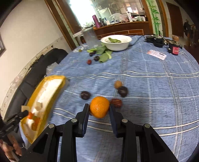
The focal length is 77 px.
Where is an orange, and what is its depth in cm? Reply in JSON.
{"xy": [99, 107], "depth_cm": 10.2}
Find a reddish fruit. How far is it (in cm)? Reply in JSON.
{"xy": [116, 102], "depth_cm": 15.7}
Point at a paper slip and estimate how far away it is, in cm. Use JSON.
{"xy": [157, 54], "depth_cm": 22.9}
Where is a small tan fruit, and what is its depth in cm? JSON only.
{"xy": [117, 84], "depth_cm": 18.7}
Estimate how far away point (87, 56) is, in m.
0.413
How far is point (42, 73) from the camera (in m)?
0.929
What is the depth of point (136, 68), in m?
0.219
